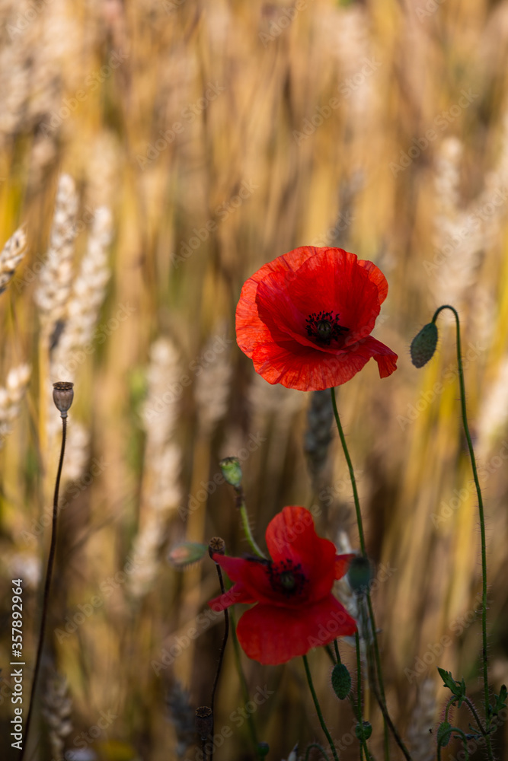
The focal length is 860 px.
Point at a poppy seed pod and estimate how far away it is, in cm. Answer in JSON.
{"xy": [424, 345], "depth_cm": 36.9}
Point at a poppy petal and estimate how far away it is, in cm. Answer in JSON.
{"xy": [292, 629], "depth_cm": 31.2}
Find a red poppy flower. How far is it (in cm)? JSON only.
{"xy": [312, 319], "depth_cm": 37.9}
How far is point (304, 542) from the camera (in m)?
0.35
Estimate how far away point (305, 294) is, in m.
0.37
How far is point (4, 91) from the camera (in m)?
0.53
